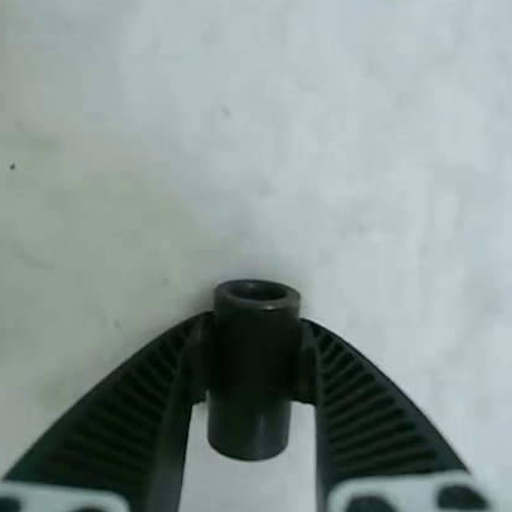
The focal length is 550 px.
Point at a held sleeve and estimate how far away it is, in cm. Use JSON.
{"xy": [256, 373], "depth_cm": 11.2}
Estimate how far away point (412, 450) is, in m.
0.086
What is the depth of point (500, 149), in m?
0.114
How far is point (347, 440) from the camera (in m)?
0.089
